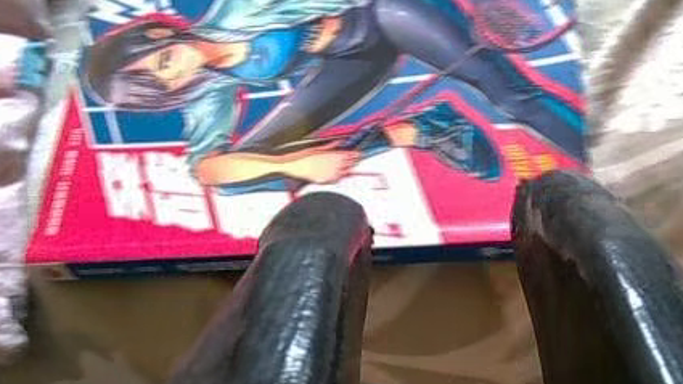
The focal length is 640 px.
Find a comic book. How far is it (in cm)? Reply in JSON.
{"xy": [394, 69], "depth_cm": 25.7}
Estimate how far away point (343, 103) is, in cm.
25.4
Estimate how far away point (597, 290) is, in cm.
6.5
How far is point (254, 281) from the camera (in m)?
0.068
